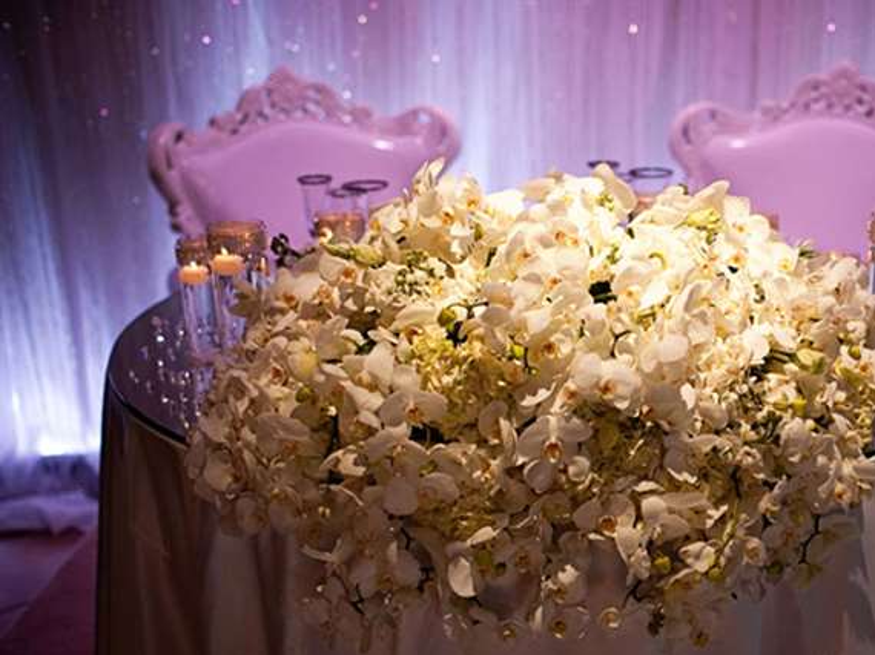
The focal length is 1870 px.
For the chair backrest seen at [287, 151] and the surface at [479, 402], which is farther from the camera? Answer in a sentence. The chair backrest seen at [287, 151] is the more distant one.
Depth reading at the surface at [757, 490]? Tell me briefly. 217 centimeters.
The surface at [157, 69] — depth? Tell me briefly. Around 411 centimeters.
